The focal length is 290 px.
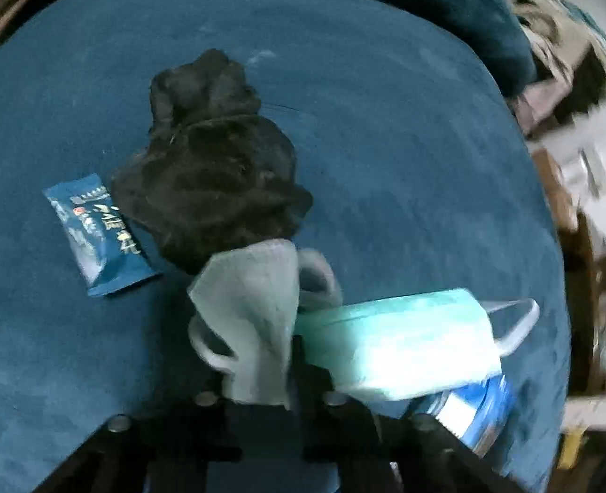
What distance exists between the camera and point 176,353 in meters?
0.118

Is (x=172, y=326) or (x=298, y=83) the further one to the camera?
(x=298, y=83)

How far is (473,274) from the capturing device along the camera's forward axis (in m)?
0.190

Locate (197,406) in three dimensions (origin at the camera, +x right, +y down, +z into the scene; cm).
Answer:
(-3.1, 4.7, 7.2)

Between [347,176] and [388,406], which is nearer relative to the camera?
[388,406]

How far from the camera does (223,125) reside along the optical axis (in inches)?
4.28

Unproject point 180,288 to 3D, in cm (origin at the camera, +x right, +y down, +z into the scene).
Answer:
(-5.8, 1.9, 12.8)

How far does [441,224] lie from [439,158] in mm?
65

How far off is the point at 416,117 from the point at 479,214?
10.0cm

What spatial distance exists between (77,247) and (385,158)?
19.8 centimetres

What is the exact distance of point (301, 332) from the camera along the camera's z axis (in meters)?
0.114

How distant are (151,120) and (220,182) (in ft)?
0.308

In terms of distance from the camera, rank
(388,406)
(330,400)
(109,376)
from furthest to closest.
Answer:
(388,406) > (109,376) > (330,400)

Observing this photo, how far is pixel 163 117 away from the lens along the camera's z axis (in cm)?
10.9

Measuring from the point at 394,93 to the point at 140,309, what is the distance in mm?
261

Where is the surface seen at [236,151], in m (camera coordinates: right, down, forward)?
(-0.026, -0.038, 0.109)

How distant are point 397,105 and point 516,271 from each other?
0.181 meters

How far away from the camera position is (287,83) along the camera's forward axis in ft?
0.638

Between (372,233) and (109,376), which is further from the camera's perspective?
(372,233)

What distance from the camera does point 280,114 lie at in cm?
18.1

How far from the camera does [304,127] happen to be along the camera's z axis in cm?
18.3

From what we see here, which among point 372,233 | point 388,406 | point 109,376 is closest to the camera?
point 109,376

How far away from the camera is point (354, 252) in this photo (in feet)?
0.536
